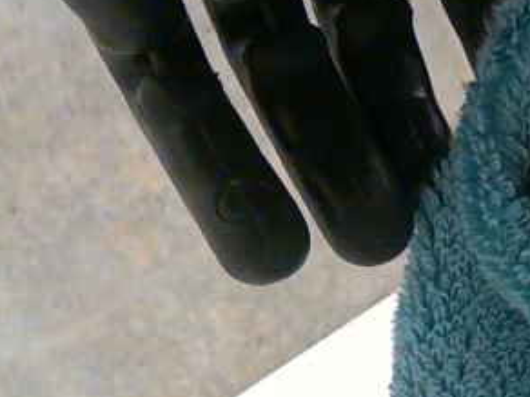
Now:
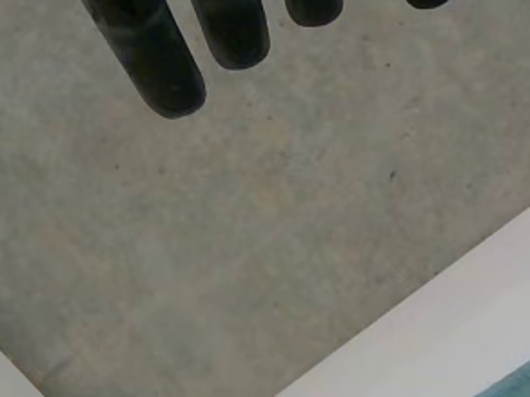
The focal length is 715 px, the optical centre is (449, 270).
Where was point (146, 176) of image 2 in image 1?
out of view
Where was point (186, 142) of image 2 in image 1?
[44, 179]
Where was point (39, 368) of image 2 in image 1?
out of view
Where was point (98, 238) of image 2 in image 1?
out of view
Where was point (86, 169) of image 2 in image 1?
out of view
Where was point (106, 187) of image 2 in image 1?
out of view
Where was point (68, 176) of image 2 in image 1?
out of view
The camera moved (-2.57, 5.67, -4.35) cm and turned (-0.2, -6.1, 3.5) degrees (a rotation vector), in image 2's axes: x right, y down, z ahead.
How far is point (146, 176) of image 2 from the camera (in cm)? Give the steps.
Match in image 1: out of view, so can't triangulate
Depth ≈ 60.8 cm
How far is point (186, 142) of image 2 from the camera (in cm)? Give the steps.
Match in image 1: (44, 179)
Lens distortion: small
Without the rotation = (44, 179) rotated by (0.2, 6.1, -3.5) degrees = (134, 203)
Shift in y = 203 − 142 = 61 px
Pixels from centre = 203 − 270 = -67 px
Depth = (focal length × move down − pixels from centre × move ahead) ÷ shift = (715 × 5.67 − (-67) × (-4.35)) ÷ 61 = (4054.05 − 291.45) ÷ 61 = 3762.6 ÷ 61 = 61.7 cm
